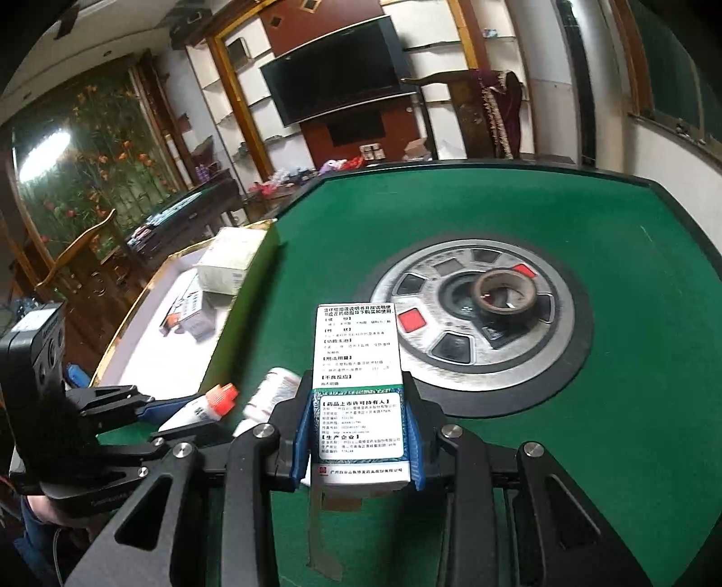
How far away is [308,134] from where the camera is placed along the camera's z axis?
2255mm

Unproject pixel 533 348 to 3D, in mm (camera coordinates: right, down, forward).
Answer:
(136, 33, 183)

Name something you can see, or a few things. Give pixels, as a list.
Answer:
- green band [358,390]

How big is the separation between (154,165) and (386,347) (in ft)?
11.619

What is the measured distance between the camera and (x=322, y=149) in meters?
2.329

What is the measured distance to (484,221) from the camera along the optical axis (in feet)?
1.089

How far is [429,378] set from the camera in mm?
196

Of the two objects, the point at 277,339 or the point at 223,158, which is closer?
the point at 277,339

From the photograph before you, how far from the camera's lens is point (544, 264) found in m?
0.242

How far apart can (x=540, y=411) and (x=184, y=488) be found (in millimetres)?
195

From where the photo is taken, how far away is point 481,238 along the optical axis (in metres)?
0.306

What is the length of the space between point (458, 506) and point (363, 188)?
1.891 feet

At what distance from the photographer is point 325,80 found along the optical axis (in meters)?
1.705

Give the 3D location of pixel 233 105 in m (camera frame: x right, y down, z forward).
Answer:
(-1.272, -2.060, 2.113)

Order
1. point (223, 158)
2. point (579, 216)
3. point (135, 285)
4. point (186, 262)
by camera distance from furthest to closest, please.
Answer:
1. point (223, 158)
2. point (135, 285)
3. point (186, 262)
4. point (579, 216)

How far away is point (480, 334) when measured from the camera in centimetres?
20.9

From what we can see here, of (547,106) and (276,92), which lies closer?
(547,106)

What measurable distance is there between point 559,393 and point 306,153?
283.4 centimetres
